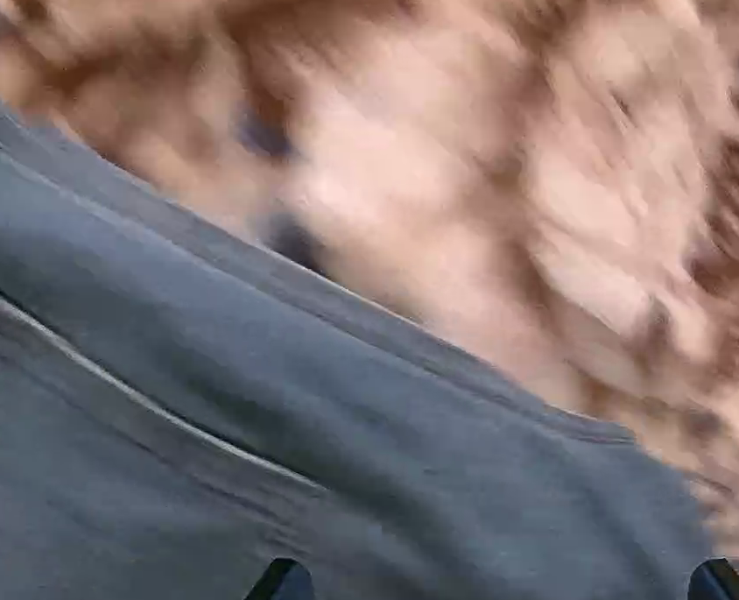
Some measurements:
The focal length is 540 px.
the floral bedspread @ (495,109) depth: 15.1cm
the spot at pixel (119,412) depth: 15.7cm
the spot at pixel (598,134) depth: 15.3cm
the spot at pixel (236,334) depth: 15.6cm
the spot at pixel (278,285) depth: 15.9cm
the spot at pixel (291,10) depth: 14.6cm
